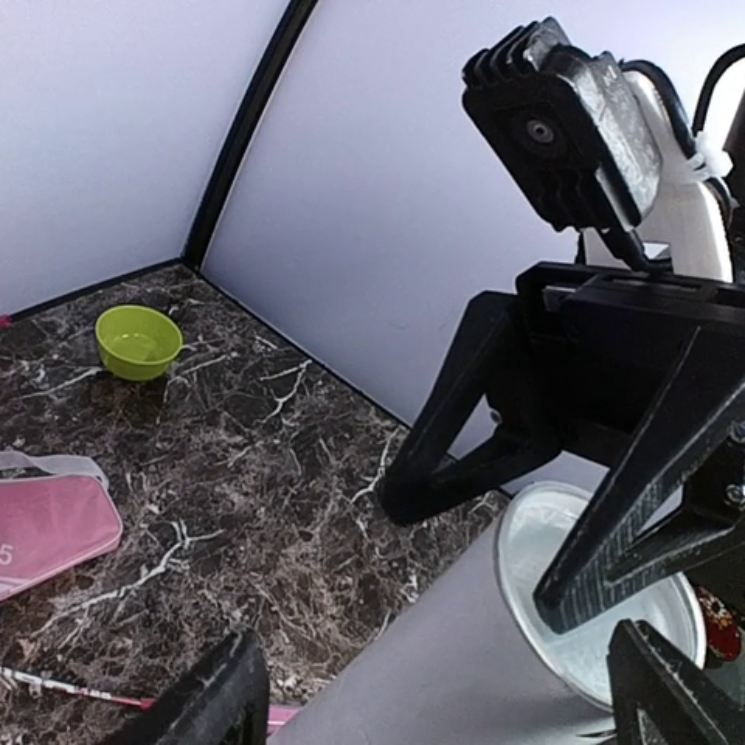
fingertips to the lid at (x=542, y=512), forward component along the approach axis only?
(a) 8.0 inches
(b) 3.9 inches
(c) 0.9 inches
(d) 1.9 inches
(d)
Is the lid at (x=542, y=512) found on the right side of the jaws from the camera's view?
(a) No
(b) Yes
(b)
